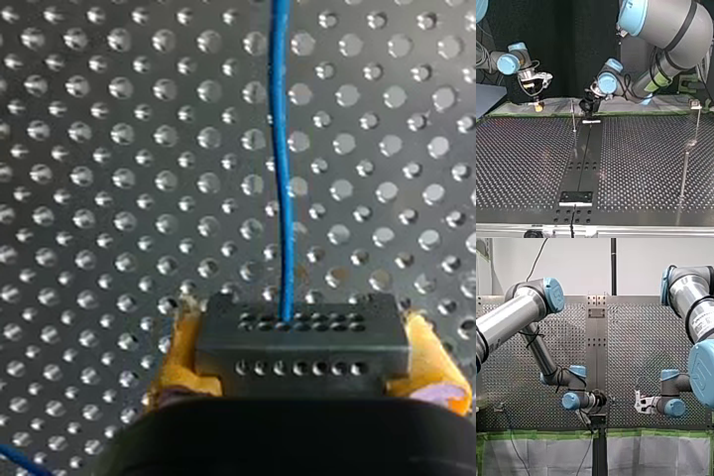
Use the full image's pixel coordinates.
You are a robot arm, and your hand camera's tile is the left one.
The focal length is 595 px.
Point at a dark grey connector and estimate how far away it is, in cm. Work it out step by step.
Position in the image: (300, 340)
Edges: (195, 345), (407, 345)
Size in pixels = 407 - 195 = 212 px
Actual size: about 4.0 cm
Distance from the camera = focal length * actual size / size in pixels = 595 * 4.0 / 212 = 11.2 cm
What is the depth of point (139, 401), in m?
0.30
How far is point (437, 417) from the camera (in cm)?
8.4
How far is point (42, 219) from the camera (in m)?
0.28
